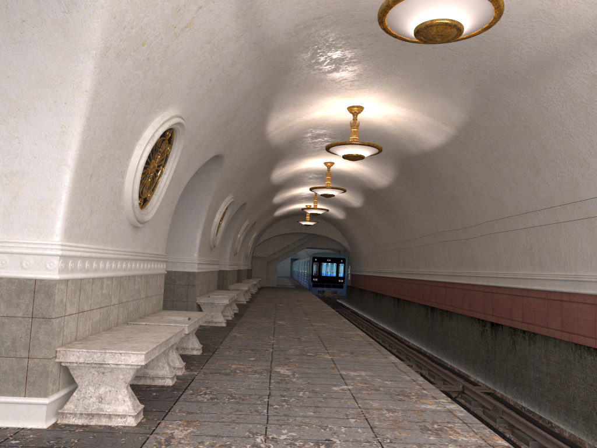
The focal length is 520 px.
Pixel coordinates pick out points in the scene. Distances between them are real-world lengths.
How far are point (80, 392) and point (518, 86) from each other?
232 inches

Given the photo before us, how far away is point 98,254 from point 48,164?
3.15 ft

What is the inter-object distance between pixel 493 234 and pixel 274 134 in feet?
14.8

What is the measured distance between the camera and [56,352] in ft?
11.6

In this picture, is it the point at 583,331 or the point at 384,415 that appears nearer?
the point at 384,415

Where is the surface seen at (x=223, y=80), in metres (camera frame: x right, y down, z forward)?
(-0.84, -1.58, 5.72)

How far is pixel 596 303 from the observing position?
6625mm

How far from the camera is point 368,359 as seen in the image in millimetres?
6661

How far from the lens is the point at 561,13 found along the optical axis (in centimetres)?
498

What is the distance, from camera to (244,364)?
5.94 meters

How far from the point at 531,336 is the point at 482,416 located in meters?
1.56

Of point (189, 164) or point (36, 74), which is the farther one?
point (189, 164)

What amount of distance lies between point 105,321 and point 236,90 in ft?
10.5

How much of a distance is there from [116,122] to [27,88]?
0.74 metres

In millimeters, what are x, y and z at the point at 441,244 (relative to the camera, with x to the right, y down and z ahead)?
(3536, 499, 12824)

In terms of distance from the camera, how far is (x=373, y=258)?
21970 mm

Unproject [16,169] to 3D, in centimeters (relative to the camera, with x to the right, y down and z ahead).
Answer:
(-193, -37, 353)

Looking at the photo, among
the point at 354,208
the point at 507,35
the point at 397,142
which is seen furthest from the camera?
the point at 354,208

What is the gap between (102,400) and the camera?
3.57 metres

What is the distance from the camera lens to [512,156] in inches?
309

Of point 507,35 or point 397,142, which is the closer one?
point 507,35

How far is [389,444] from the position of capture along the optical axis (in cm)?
340

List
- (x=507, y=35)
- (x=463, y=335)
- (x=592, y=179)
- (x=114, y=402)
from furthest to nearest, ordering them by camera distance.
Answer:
(x=463, y=335) > (x=592, y=179) > (x=507, y=35) > (x=114, y=402)
